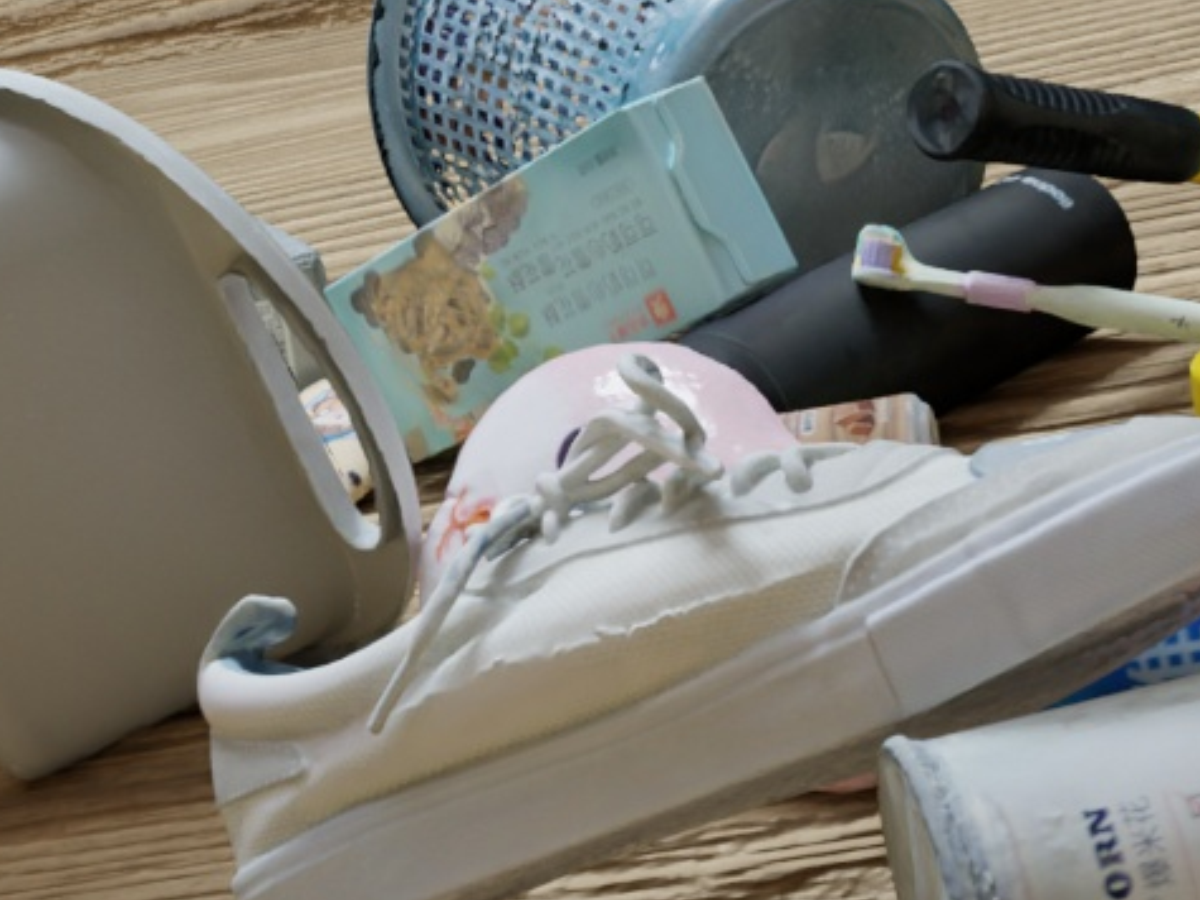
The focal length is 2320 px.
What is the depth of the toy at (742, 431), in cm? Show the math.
Opposite edges: (419, 558), (924, 404)
True size: about 13.6 cm
Apparent size = sqrt((924 - 419)^2 + (558 - 404)^2) = 528 px
Distance from the camera = focal length * true size / apparent size = 2320 * 13.6 / 528 = 59.8 cm
